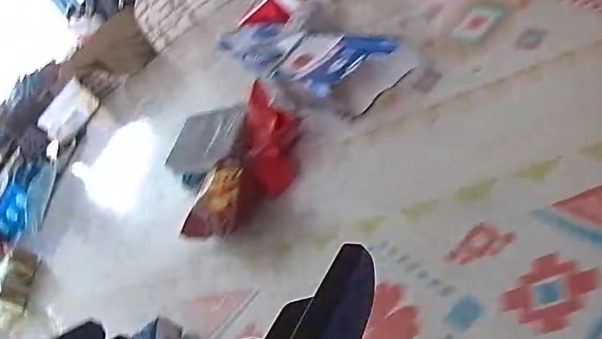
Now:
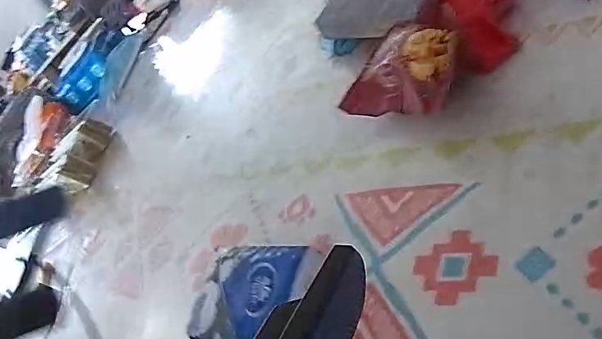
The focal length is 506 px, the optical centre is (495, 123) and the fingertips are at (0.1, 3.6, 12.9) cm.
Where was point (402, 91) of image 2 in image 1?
[210, 220]
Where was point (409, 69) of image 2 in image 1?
[212, 203]
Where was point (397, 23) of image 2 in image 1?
[219, 159]
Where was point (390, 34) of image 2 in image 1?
[207, 173]
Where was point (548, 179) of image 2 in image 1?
[301, 279]
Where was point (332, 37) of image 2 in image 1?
[180, 172]
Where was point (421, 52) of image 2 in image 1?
[218, 189]
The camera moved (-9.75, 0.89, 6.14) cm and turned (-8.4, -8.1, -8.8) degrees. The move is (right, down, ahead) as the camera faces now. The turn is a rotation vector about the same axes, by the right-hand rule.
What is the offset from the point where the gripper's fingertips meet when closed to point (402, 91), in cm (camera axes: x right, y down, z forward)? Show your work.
In image 1: (210, 220)
Lens distortion: too large to triangulate
Depth by eye ≈ 24.9 cm
Right of the camera = (x - centre x) × depth / focal length = (402 - 495) × 24.9 / 506 = -4.6 cm
Down from the camera = (y - centre y) × depth / focal length = (91 - 123) × 24.9 / 506 = -1.6 cm
From the fingertips = (right, down, depth) - fingertips = (-4.6, -1.6, 24.9) - (0.1, 3.6, 12.9) = (-4.7, -5.2, 12.0) cm
Between the fingers? no
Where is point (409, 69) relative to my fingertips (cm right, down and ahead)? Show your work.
In image 1: (212, 203)
Lens distortion: too large to triangulate
Depth by eye ≈ 24.1 cm
Right of the camera = (x - centre x) × depth / focal length = (409 - 495) × 24.1 / 506 = -4.1 cm
Down from the camera = (y - centre y) × depth / focal length = (69 - 123) × 24.1 / 506 = -2.6 cm
From the fingertips = (right, down, depth) - fingertips = (-4.1, -2.6, 24.1) - (0.1, 3.6, 12.9) = (-4.2, -6.2, 11.2) cm
Between the fingers? no
